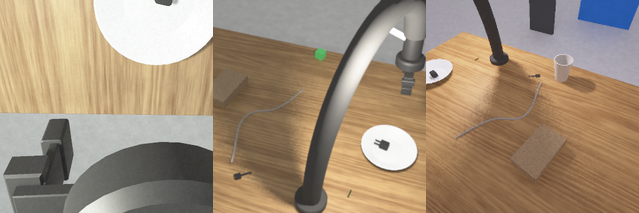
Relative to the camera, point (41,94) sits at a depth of 52.0 cm.
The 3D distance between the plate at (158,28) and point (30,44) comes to 19.1 cm.
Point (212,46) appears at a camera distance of 45.1 cm.
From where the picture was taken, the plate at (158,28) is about 43.8 cm away.
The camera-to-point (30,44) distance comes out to 47.1 cm.
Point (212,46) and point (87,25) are 18.6 cm apart.
